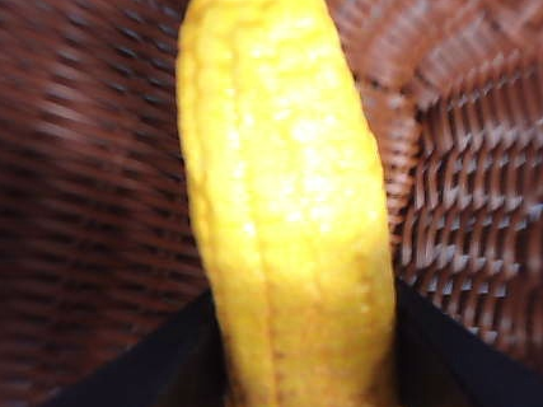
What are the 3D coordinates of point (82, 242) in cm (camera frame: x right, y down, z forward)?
(-5.9, 1.2, 18.6)

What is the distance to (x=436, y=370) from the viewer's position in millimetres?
96

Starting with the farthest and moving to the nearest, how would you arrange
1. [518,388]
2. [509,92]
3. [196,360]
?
1. [509,92]
2. [196,360]
3. [518,388]

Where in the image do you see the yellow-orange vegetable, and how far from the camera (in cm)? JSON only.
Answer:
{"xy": [275, 192], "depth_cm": 9.8}

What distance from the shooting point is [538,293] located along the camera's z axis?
0.642 ft

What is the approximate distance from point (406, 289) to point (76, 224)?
0.11 metres

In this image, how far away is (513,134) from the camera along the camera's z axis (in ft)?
0.67

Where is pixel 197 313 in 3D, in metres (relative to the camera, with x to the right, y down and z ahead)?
(-0.014, 0.021, 0.113)

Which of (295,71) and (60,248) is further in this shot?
(60,248)

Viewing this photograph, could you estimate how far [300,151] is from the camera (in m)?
0.10

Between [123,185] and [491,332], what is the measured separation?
0.14m

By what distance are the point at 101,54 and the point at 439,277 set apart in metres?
0.14

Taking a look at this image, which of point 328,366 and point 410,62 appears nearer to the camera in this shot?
point 328,366

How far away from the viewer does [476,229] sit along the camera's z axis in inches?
8.28

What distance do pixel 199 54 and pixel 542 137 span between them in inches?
5.73

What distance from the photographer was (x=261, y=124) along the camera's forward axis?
9.7 centimetres

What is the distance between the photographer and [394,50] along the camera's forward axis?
213mm

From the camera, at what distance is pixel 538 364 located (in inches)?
7.54
